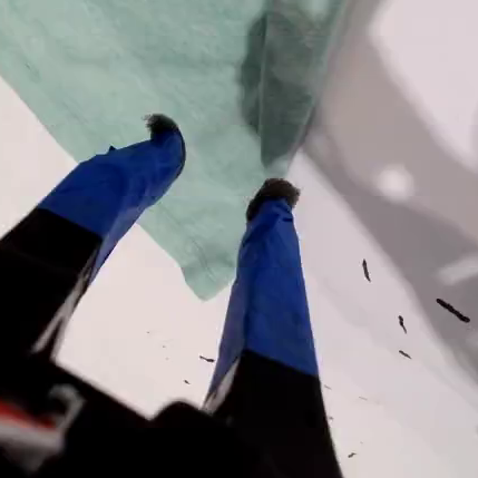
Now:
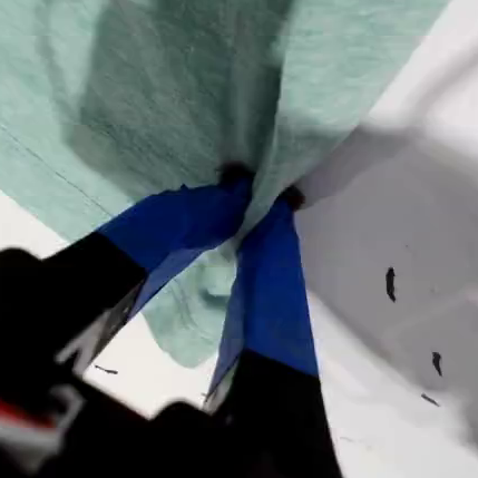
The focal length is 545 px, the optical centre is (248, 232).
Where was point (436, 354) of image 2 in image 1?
[400, 317]
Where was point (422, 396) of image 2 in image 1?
[399, 351]
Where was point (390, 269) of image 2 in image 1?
[364, 260]
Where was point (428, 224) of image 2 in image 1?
[382, 228]
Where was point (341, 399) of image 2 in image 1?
[351, 363]
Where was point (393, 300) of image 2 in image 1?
[369, 281]
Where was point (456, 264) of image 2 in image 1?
[400, 252]
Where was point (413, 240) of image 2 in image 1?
[377, 239]
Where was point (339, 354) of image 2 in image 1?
[346, 325]
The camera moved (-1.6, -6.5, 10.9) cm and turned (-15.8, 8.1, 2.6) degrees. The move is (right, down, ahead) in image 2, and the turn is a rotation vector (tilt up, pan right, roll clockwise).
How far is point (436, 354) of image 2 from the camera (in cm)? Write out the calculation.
Same point in image 1: (400, 317)
Lens distortion: small
Without the rotation = (400, 317) rotated by (15.8, -8.1, -2.6) degrees = (319, 160)
Parallax in y = 160 − 354 = -194 px
Pixels from centre = 160 − 232 = -72 px
Depth = (focal length × move down − pixels from centre × move ahead) / parallax = (545 × (-6.5) − (-72) × 10.9) / (-194) = (-3542.5 − (-784.8)) / (-194) = -2757.7 / (-194) = 14.2 cm
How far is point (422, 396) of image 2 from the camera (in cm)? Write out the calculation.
Same point in image 1: (399, 351)
Lens distortion: small
Without the rotation = (399, 351) rotated by (15.8, -8.1, -2.6) degrees = (318, 193)
Parallax in y = 193 − 396 = -203 px
Pixels from centre = 193 − 232 = -39 px
Depth = (focal length × move down − pixels from centre × move ahead) / parallax = (545 × (-6.5) − (-39) × 10.9) / (-203) = (-3542.5 − (-425.1)) / (-203) = -3117.4 / (-203) = 15.4 cm
